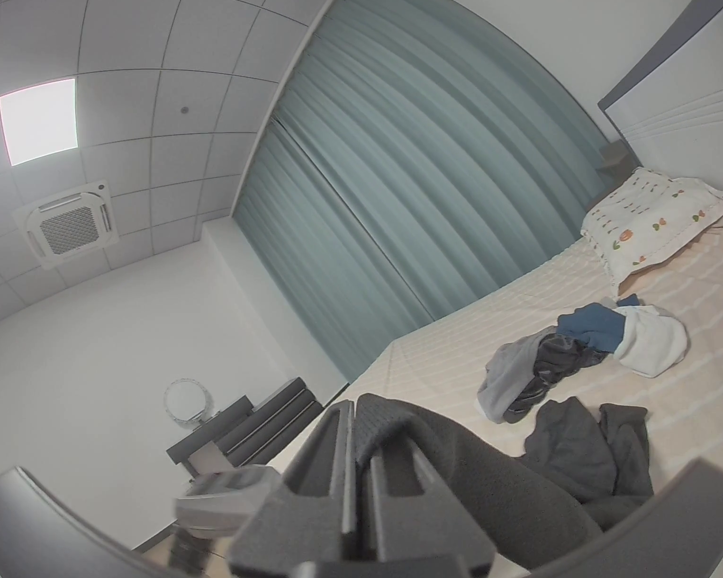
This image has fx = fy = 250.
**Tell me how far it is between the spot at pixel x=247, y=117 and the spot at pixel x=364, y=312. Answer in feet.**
Approximately 7.5 feet.

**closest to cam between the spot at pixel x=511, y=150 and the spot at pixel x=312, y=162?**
Closer: the spot at pixel x=511, y=150

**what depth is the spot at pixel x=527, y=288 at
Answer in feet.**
It's 3.4 feet away.

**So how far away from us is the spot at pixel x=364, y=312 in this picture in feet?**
Roughly 7.9 feet from the viewpoint.

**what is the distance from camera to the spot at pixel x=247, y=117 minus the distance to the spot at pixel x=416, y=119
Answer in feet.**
By about 1.6 feet.

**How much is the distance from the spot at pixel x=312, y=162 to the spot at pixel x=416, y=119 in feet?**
They're about 3.4 feet apart.

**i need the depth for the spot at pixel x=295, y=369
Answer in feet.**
It's 9.3 feet away.

